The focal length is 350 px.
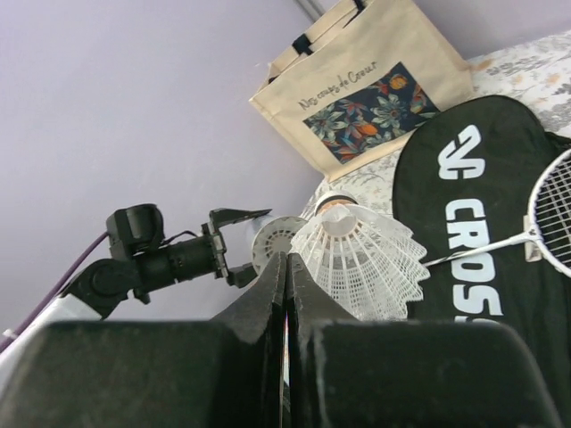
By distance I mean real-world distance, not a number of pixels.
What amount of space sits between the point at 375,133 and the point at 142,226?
0.465m

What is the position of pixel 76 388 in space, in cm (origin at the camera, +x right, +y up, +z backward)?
(-1.9, -1.5, -3.0)

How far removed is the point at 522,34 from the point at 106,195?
81.5 centimetres

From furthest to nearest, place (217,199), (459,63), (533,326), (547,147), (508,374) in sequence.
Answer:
(217,199) → (459,63) → (547,147) → (533,326) → (508,374)

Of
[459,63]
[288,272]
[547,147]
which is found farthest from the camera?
[459,63]

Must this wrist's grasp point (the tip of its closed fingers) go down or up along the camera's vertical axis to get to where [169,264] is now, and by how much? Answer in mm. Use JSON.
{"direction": "down", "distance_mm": 45}

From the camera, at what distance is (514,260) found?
391 millimetres

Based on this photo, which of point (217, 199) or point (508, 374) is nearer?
point (508, 374)

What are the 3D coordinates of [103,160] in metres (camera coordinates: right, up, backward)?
(-0.359, 0.112, -0.670)

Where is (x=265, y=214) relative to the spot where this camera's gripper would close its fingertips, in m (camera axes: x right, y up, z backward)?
(-0.032, 0.024, -0.354)

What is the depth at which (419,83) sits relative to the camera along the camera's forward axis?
1.906 ft

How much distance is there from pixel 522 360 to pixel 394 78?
0.618m

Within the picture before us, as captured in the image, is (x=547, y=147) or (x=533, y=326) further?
(x=547, y=147)

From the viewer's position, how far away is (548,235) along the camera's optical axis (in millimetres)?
374

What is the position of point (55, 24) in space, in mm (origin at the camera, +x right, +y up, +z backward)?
(-406, 337, -602)

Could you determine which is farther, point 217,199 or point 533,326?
point 217,199

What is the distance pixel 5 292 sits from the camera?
626 millimetres

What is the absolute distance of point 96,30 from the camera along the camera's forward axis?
2.072 ft

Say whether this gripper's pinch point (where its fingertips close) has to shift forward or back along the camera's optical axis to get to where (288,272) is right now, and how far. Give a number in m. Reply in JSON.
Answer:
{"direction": "back", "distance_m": 0.030}

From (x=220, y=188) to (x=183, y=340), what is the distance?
769 millimetres

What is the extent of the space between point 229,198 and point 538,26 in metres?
0.653

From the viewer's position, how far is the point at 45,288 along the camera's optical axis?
65.3 centimetres

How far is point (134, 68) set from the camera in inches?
26.37

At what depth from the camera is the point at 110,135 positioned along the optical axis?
66.9 cm

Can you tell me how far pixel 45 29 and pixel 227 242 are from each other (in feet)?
1.695

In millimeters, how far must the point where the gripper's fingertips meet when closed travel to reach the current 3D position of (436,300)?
348

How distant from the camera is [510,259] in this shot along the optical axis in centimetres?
39.6
